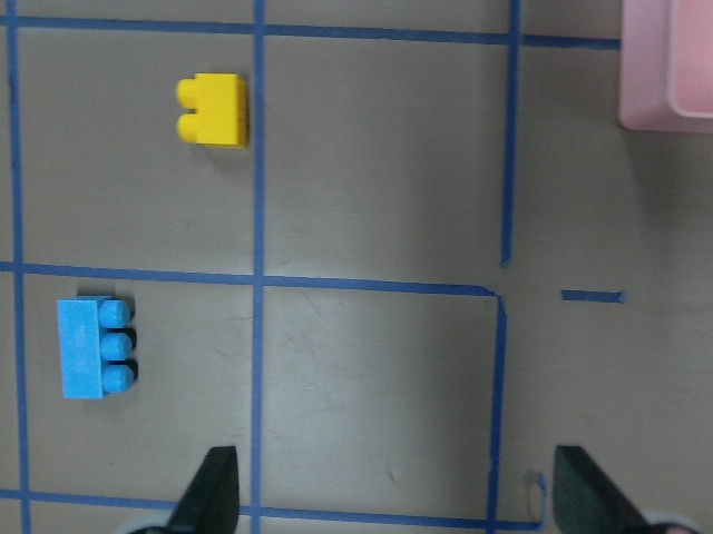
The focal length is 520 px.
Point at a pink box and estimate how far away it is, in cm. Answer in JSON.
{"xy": [666, 39], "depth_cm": 39.7}
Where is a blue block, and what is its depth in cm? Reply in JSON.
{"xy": [87, 319], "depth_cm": 48.7}
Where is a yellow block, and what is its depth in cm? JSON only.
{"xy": [216, 97], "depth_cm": 46.6}
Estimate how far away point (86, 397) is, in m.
0.495
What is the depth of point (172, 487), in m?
0.532
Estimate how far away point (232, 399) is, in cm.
52.2
